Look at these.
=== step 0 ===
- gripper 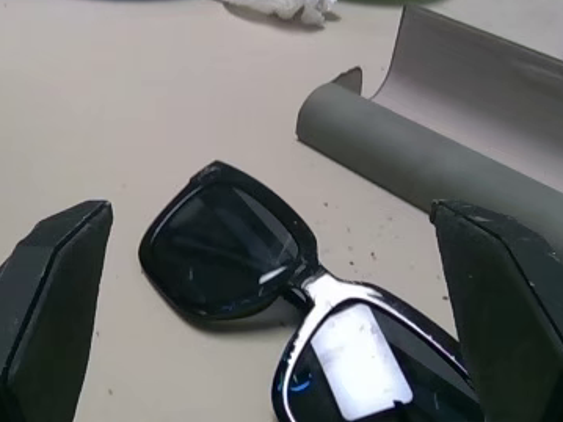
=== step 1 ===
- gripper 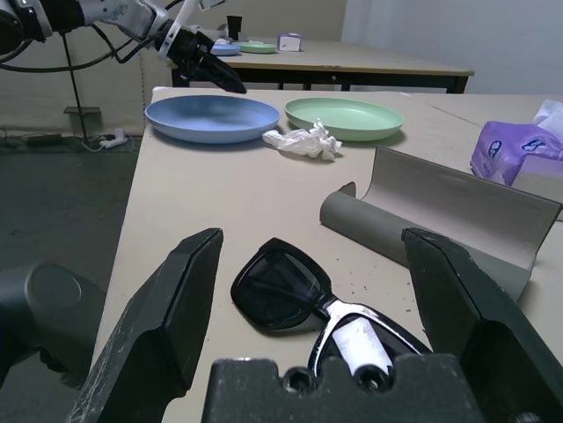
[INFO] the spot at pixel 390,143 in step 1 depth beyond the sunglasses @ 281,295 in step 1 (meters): 0.306
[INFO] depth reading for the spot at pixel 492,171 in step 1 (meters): 0.370
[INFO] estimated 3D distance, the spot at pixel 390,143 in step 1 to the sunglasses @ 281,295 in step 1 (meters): 0.375
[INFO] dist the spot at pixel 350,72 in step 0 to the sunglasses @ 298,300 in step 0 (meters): 0.145
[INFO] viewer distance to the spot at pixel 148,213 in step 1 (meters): 0.282
